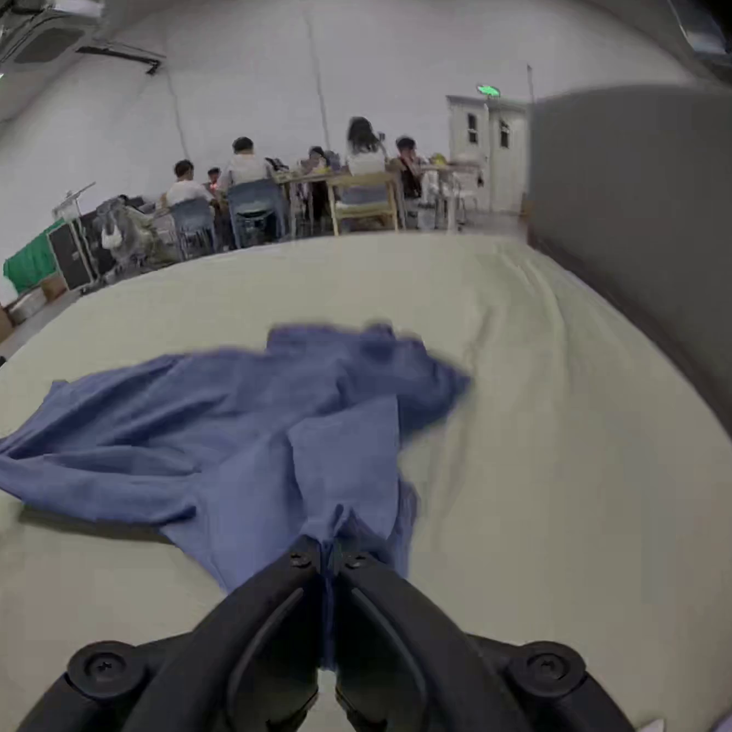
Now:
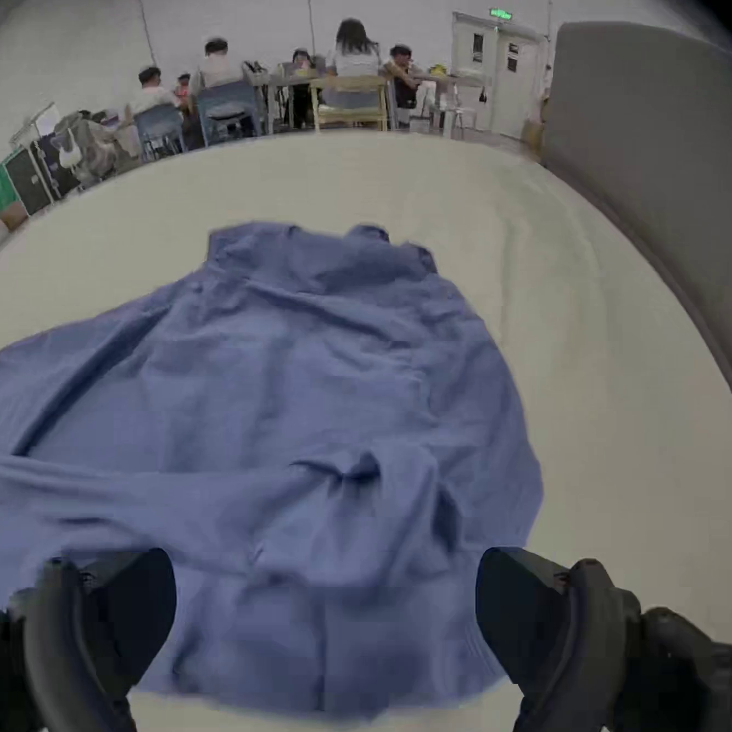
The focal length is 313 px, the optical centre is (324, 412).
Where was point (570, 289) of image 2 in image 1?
[535, 347]
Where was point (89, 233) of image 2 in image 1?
[149, 314]
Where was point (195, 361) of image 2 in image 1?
[259, 409]
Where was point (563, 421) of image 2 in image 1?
[522, 437]
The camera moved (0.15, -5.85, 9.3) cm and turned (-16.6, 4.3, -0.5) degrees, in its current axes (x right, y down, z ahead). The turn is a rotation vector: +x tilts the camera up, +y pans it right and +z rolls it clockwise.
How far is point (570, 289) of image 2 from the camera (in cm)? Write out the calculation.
In image 1: (535, 347)
Lens distortion: too large to triangulate
Depth by eye ≈ 25.0 cm
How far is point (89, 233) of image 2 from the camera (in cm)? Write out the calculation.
In image 1: (149, 314)
Lens distortion: too large to triangulate
Depth by eye ≈ 45.0 cm
